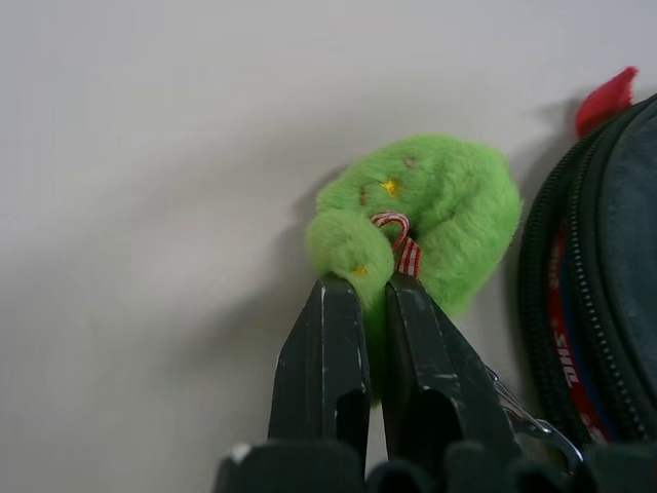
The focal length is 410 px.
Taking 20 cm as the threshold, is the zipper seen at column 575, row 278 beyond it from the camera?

nope

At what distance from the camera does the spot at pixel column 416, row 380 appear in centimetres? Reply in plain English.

The depth is 6.1 cm.

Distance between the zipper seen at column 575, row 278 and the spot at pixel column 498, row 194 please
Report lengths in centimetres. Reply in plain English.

~3.1 cm

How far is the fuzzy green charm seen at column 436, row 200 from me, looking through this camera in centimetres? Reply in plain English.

10.4 cm.

